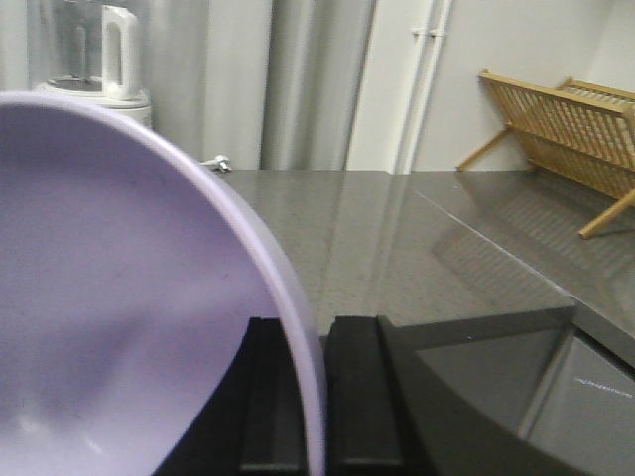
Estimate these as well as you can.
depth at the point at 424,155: 51.6 in
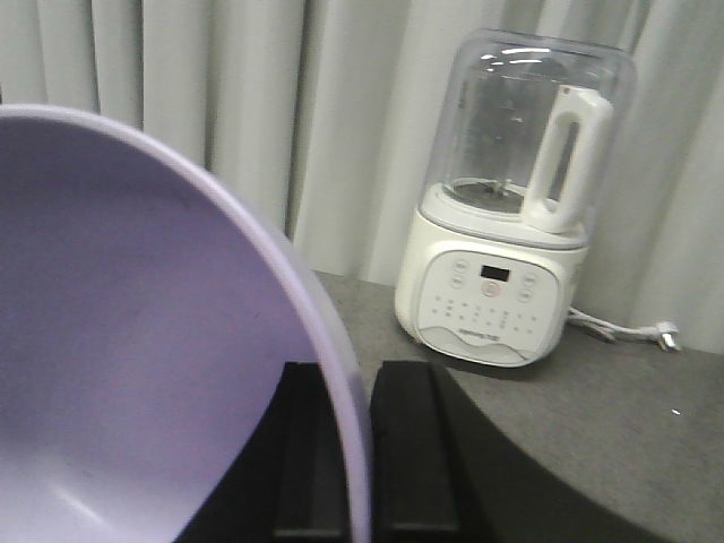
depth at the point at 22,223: 5.4 in
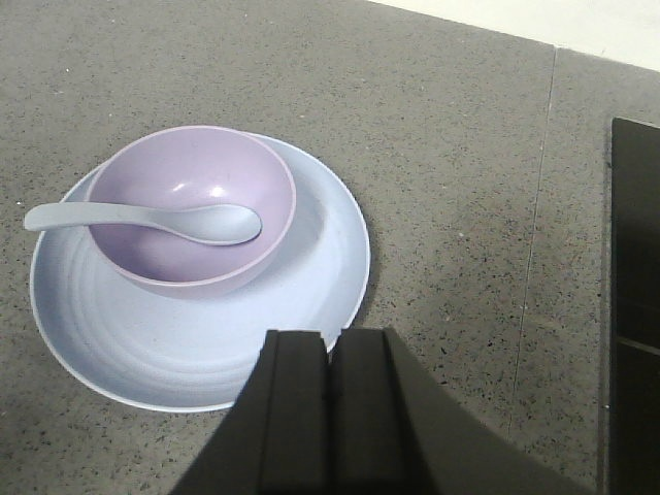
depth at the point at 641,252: 15.6 in
